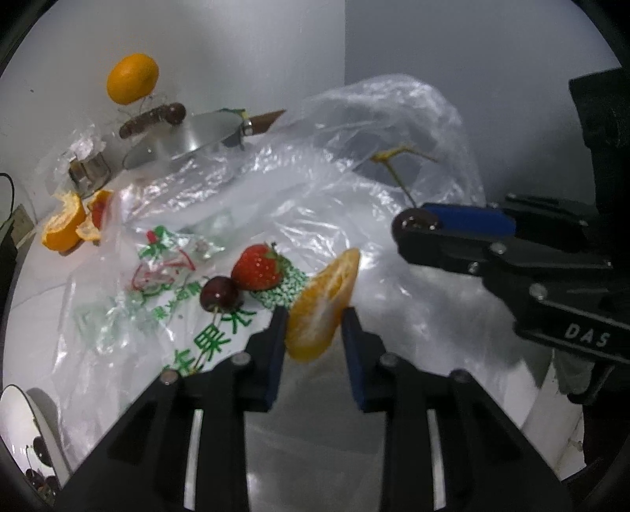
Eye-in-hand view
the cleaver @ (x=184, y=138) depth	0.263 metres
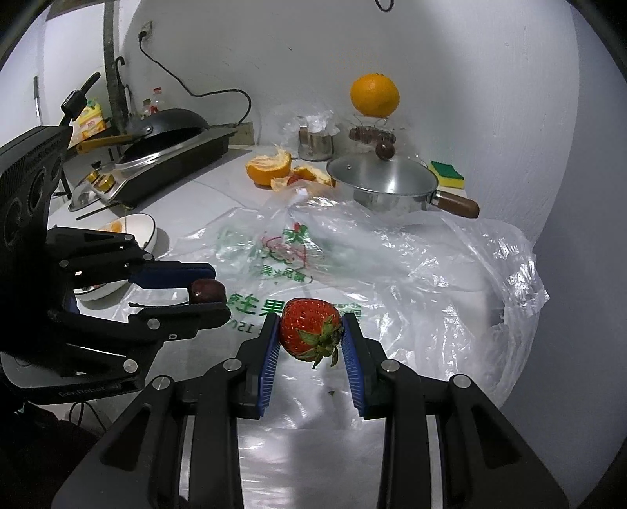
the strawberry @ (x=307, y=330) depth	0.106 metres
